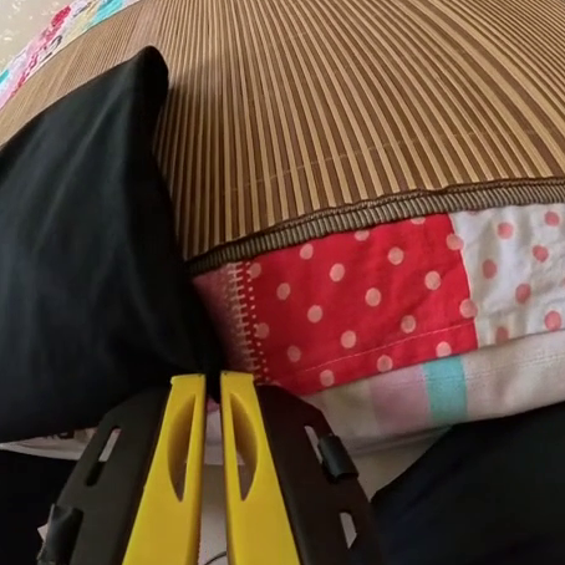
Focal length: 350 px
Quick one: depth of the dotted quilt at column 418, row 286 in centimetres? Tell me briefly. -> It's 18.4 cm away.
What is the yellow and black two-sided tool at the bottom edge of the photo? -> Gripper
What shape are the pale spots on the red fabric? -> The pale spots are round.
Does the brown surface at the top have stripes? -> Yes, the brown surface has stripes.
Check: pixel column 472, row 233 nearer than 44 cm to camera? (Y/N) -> Y
